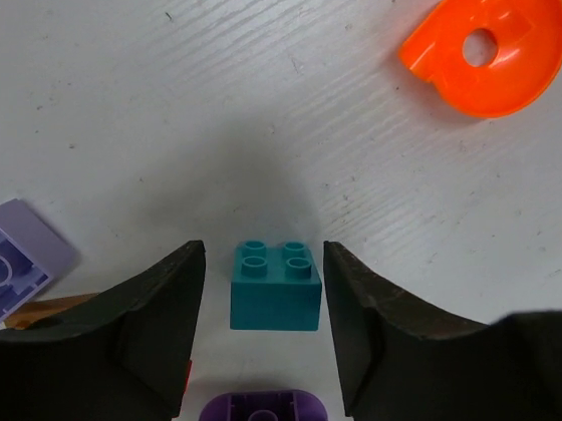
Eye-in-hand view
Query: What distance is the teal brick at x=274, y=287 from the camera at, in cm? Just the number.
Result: 13.4
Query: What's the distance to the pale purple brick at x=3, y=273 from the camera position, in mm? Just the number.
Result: 141
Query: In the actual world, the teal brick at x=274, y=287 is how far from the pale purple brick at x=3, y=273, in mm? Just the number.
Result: 99
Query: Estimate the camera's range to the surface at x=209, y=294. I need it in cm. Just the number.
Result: 16.8
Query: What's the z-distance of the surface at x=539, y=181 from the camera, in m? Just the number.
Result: 0.162
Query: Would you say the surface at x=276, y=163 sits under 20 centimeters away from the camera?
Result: Yes.
